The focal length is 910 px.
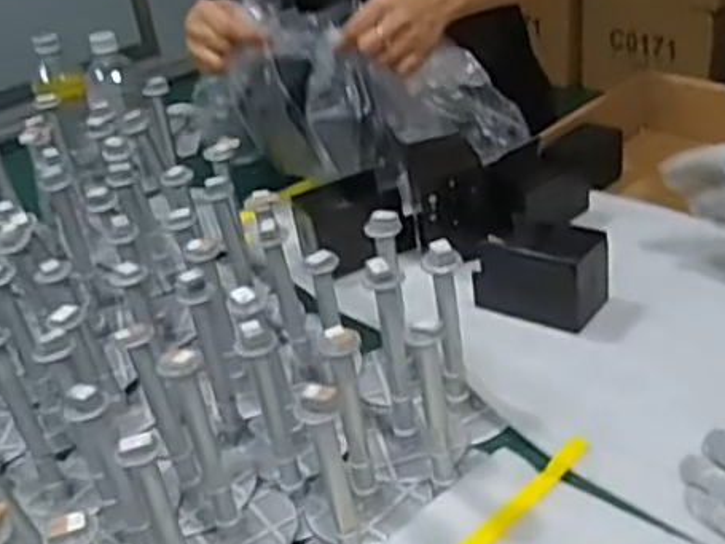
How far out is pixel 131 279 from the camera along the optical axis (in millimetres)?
719

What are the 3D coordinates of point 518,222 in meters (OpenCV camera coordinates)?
(0.155, -0.048, 0.901)

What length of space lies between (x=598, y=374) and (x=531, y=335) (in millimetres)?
85

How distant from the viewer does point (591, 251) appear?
81.4cm

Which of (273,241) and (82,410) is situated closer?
(82,410)

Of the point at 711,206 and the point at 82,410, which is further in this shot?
the point at 711,206

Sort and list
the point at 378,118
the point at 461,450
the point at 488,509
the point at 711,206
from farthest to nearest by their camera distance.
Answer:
the point at 378,118 → the point at 711,206 → the point at 461,450 → the point at 488,509

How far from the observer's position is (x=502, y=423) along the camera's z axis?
2.363 ft

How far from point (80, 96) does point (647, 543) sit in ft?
2.92

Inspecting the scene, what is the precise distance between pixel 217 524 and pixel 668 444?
34.2 centimetres

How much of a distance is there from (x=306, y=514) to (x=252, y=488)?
0.05 metres

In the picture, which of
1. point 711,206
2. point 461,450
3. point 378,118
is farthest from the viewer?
point 378,118

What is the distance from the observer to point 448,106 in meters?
1.00

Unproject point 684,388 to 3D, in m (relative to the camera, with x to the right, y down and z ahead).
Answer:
(0.265, 0.096, 0.732)

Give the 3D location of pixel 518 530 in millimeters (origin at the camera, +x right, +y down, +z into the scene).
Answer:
(109, 180, 621)

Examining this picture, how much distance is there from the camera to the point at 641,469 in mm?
657

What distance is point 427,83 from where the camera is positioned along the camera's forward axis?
98.6cm

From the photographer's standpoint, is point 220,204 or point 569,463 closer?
point 569,463

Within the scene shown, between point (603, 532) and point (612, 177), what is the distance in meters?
0.77

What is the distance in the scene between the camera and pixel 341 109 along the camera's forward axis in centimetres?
97.8

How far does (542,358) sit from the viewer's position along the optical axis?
0.79m

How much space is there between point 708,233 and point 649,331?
0.17m

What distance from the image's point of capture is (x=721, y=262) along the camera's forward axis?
0.87 meters
